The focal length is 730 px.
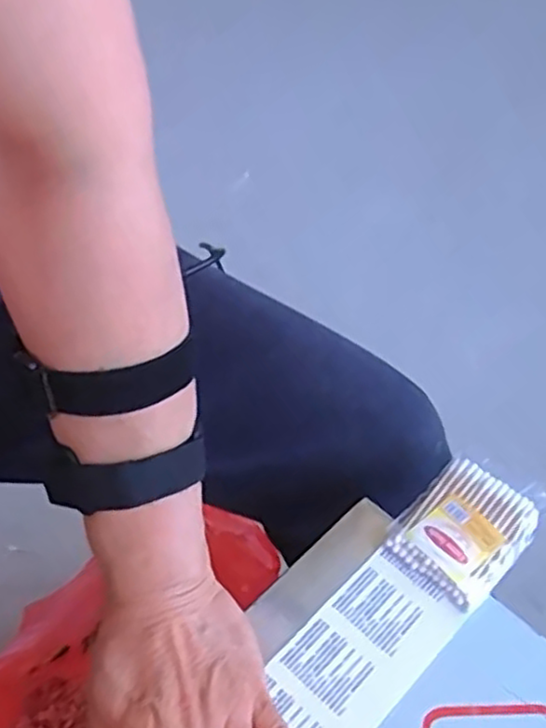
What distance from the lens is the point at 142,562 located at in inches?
12.81

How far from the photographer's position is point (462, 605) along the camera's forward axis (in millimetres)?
367

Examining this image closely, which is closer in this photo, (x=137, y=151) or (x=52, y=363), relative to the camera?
(x=137, y=151)

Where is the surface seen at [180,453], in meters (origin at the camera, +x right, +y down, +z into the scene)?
(-0.041, 0.041, 0.323)

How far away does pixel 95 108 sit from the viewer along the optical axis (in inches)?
9.69

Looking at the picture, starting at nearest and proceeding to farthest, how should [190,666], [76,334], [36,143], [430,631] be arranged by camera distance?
1. [36,143]
2. [76,334]
3. [190,666]
4. [430,631]

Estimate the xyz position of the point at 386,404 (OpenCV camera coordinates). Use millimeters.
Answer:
(73, 27, 466)

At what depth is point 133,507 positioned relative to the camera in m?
0.314

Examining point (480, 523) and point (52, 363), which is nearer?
point (52, 363)

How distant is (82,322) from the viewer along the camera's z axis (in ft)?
0.929

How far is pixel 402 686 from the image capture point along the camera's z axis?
34.8cm

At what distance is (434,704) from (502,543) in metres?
0.094

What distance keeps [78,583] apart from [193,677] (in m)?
0.329

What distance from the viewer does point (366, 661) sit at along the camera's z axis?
1.161 ft

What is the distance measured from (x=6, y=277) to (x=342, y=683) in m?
0.244

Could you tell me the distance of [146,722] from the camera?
30.5 centimetres

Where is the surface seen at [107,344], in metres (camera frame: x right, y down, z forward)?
(-0.064, -0.007, 0.286)

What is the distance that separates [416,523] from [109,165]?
24.7 centimetres

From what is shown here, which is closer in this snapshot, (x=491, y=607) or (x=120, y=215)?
(x=120, y=215)

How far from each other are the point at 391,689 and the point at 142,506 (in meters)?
0.156

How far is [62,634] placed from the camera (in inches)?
23.58

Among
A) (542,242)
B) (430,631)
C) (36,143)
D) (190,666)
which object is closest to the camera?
(36,143)

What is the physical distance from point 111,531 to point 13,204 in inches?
5.64
